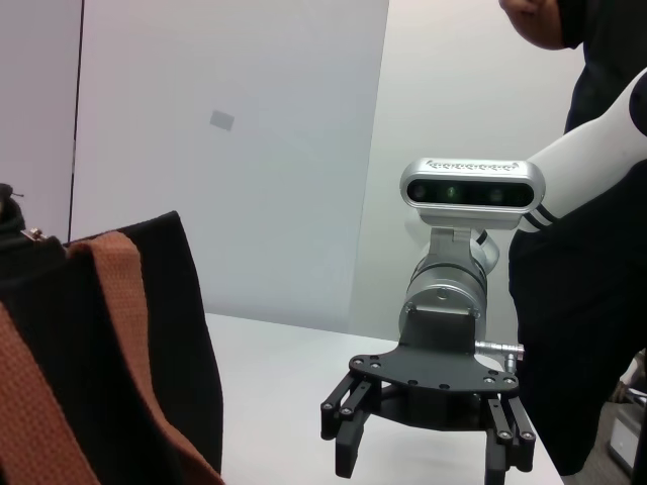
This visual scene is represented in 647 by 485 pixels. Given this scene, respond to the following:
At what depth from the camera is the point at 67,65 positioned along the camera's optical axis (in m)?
0.807

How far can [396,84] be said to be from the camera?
5.405ft

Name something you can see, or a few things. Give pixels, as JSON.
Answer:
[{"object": "bag", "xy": [153, 333]}]

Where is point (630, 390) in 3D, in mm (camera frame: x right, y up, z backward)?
(1002, -466, -1989)

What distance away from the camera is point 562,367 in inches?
37.43

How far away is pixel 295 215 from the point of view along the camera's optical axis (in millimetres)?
848

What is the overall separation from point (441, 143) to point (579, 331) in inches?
33.60

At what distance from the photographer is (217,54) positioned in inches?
32.05

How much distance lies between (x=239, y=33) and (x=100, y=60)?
0.624 ft

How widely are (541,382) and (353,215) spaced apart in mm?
421

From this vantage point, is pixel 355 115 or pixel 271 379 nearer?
pixel 271 379

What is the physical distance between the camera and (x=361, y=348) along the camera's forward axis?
80.3 centimetres

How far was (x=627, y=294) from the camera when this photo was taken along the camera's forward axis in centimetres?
87.7

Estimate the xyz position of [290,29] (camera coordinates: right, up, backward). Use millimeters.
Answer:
(-34, 279, -801)

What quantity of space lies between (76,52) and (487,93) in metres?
1.132

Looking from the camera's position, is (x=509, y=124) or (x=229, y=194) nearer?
(x=229, y=194)

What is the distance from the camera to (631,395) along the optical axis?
6.507 ft
